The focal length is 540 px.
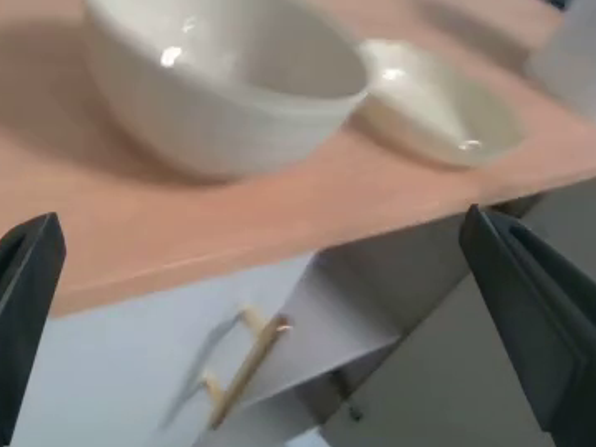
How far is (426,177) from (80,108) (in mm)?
204

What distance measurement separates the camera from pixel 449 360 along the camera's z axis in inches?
30.01

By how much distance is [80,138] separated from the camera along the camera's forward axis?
0.741 feet

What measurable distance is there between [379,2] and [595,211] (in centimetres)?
33.2

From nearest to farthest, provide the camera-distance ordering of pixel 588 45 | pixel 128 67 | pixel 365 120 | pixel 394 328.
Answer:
pixel 128 67
pixel 365 120
pixel 588 45
pixel 394 328

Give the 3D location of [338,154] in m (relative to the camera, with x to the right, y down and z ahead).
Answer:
(0.022, -0.039, 0.316)

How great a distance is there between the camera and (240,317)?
357 mm

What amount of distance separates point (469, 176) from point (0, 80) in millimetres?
284

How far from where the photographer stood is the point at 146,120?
221 mm

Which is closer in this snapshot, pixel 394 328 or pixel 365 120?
pixel 365 120

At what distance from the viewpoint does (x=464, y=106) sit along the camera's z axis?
0.470 m

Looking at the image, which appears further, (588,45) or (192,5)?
(588,45)

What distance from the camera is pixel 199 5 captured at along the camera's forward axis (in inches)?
11.57

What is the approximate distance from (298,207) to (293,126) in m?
0.049

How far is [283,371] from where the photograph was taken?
670 mm

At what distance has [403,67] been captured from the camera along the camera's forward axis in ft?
1.504

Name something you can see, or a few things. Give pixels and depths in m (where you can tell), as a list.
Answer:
- bowl (227,72)
- dish (442,96): 0.475 m

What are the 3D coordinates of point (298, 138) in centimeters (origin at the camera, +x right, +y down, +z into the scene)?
(-0.1, -3.6, 23.0)
